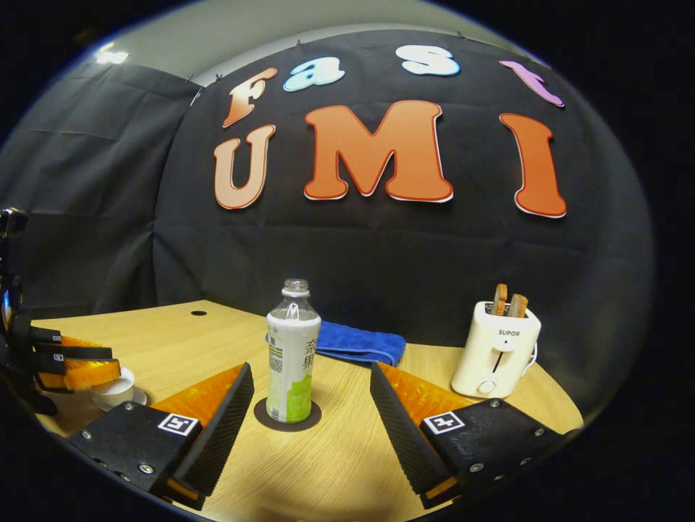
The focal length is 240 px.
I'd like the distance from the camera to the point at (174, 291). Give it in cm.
The point at (174, 291) sits about 74.8 cm away.

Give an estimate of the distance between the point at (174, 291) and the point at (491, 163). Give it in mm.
roughly 1148 mm

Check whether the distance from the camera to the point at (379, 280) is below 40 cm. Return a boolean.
false

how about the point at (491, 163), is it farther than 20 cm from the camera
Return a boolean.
true

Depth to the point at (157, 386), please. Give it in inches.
Around 8.4 in.

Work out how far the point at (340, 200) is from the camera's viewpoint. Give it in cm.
Roughly 50.9 cm.

